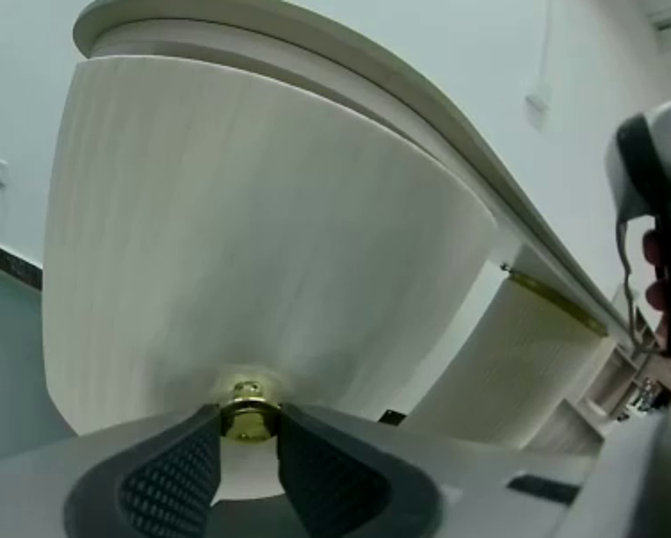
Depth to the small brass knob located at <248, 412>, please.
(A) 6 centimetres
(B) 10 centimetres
(B)
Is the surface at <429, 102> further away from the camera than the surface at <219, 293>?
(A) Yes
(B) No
(A)
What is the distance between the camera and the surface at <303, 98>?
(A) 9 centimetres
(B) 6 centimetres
(A)
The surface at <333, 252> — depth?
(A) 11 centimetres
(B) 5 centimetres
(A)
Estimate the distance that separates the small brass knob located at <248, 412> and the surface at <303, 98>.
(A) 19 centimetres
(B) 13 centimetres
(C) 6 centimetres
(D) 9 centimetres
(B)
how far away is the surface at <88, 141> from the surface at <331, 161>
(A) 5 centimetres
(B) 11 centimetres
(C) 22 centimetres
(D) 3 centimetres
(B)
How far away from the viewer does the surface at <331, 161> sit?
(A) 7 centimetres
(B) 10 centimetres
(B)
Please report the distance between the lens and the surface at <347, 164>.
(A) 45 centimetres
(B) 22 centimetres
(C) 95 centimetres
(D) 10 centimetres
(D)
